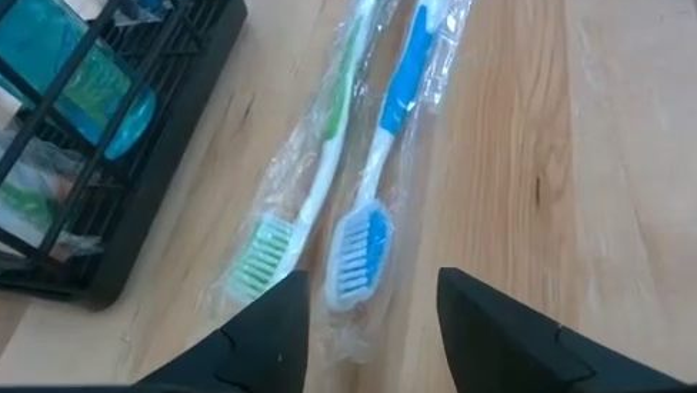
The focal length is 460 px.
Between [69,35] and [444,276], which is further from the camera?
[69,35]

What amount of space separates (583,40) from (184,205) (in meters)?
0.16

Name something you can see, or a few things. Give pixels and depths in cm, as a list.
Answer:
- blue toothbrush (362, 247): 13.6 cm
- green toothbrush (327, 165): 15.7 cm

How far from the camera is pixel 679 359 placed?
112 millimetres

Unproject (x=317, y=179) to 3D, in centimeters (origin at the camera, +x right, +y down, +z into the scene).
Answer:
(-1.0, -0.6, 15.5)

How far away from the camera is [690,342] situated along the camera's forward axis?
0.11 metres

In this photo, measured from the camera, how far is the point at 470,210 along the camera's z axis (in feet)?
0.47

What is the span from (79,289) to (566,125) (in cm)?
16.3

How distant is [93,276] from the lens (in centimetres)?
14.0

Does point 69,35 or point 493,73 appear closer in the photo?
point 69,35

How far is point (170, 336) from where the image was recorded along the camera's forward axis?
0.14m

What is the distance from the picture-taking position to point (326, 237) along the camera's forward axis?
0.489 ft

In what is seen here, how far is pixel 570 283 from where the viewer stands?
12.6cm

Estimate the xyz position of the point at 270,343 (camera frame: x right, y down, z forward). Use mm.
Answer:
(-12, 22, 68)

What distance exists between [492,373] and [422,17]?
0.476ft

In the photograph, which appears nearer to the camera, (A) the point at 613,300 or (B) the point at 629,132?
(A) the point at 613,300

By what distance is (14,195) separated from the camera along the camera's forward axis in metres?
0.12

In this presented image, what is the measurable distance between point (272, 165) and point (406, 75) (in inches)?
2.35
